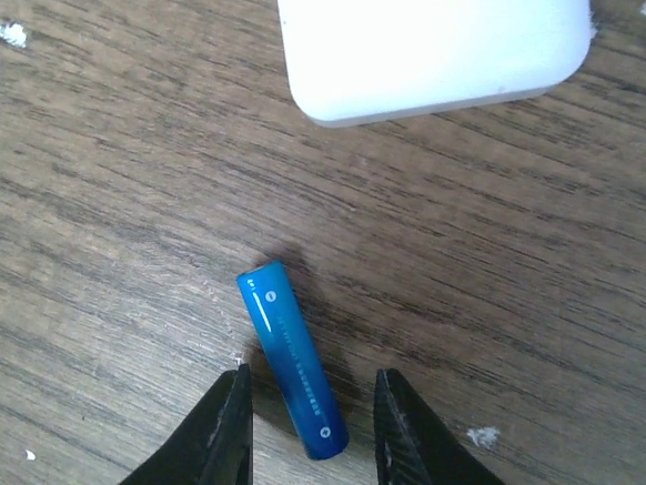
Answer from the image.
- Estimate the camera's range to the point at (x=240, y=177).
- About 3.7 inches
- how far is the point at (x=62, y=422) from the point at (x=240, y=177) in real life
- About 3.2 inches
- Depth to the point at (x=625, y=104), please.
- About 3.2 inches
